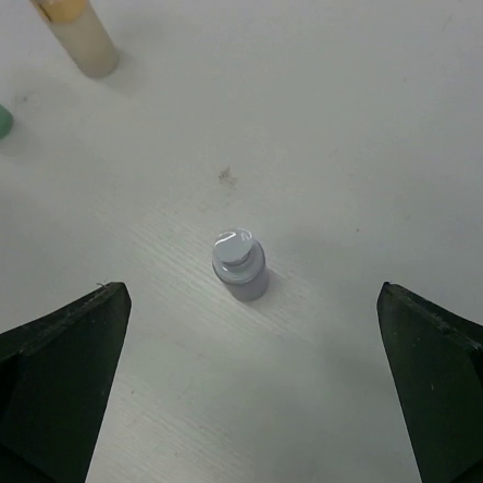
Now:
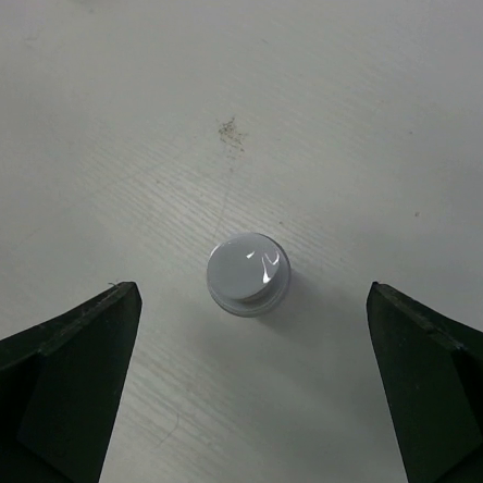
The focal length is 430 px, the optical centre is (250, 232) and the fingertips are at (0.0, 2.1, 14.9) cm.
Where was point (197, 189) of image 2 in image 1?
[204, 217]
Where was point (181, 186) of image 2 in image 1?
[192, 215]
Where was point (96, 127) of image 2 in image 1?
[131, 176]
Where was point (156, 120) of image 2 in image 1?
[173, 170]
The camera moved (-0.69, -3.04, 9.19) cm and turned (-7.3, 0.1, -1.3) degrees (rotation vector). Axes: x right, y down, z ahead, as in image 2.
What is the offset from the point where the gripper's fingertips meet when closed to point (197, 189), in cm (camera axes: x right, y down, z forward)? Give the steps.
In image 1: (204, 217)
Lens distortion: small
Corrected for the turn = (204, 217) rotated by (7.3, -0.1, 1.3) degrees = (204, 161)
Shift in y = 161 - 189 = -28 px
Pixels from centre = 161 - 232 = -71 px
Depth = (focal length * move down - pixels from centre * move ahead) / shift = (430 * (-3.04) - (-71) * 9.19) / (-28) = (-1307.2 - (-652.49)) / (-28) = -654.71 / (-28) = 23.4 cm
Right of the camera = (x - centre x) * depth / focal length = (197 - 250) * 23.4 / 430 = -2.9 cm
Down from the camera = (y - centre y) * depth / focal length = (189 - 232) * 23.4 / 430 = -2.3 cm
Offset = (right, down, depth) - fingertips = (-2.9, -2.3, 23.4) - (0.0, 2.1, 14.9) = (-2.9, -4.4, 8.5) cm
Is that point where the fingertips would close? no
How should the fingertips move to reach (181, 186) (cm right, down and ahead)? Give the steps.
In image 1: (192, 215)
Lens distortion: small
Corrected for the turn = (192, 215) rotated by (7.3, -0.1, 1.3) degrees = (191, 158)
Shift in y = 158 - 186 = -28 px
Pixels from centre = 158 - 232 = -74 px
Depth = (focal length * move down - pixels from centre * move ahead) / shift = (430 * (-3.04) - (-74) * 9.19) / (-28) = (-1307.2 - (-680.06)) / (-28) = -627.14 / (-28) = 22.4 cm
Right of the camera = (x - centre x) * depth / focal length = (181 - 250) * 22.4 / 430 = -3.6 cm
Down from the camera = (y - centre y) * depth / focal length = (186 - 232) * 22.4 / 430 = -2.4 cm
Offset = (right, down, depth) - fingertips = (-3.6, -2.4, 22.4) - (0.0, 2.1, 14.9) = (-3.6, -4.5, 7.5) cm
Is that point where the fingertips would close? no
